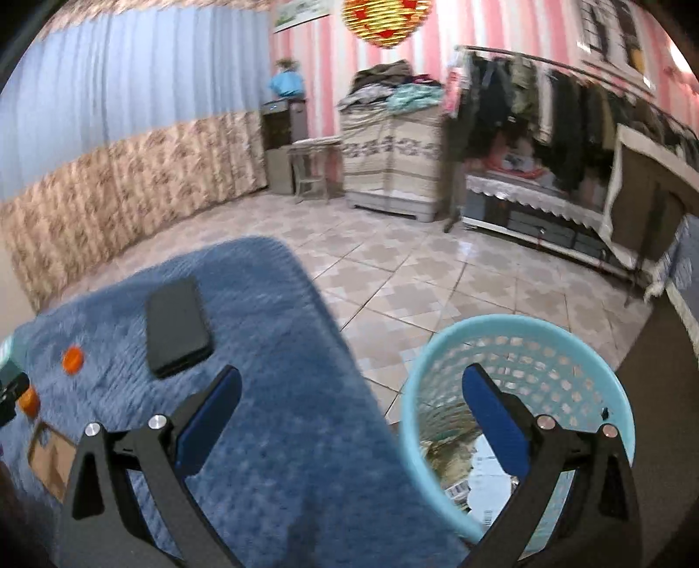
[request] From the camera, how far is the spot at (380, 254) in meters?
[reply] Around 1.47 m
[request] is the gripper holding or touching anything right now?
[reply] no, the gripper fingers aren't holding anything.
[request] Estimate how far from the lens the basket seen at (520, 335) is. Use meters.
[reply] Around 0.26 m
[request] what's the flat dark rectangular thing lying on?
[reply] the blue cloth
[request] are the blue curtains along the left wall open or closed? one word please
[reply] closed
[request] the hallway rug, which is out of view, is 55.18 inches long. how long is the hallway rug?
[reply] 55.18 inches
